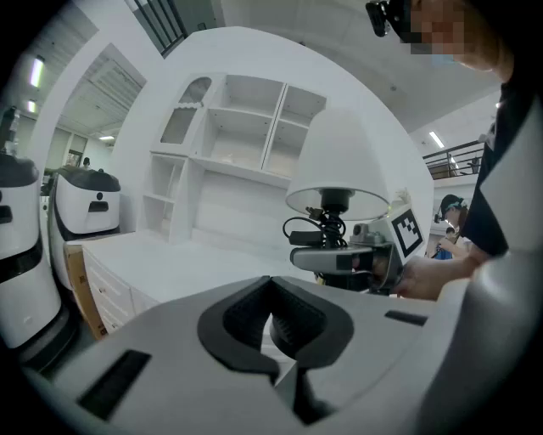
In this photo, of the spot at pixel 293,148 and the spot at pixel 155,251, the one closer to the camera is the spot at pixel 155,251.
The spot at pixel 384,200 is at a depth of 0.13 meters.
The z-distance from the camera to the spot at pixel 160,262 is 0.45 meters.
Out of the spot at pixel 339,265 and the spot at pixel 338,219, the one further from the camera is the spot at pixel 338,219.
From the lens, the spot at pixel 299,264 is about 0.17 meters away.
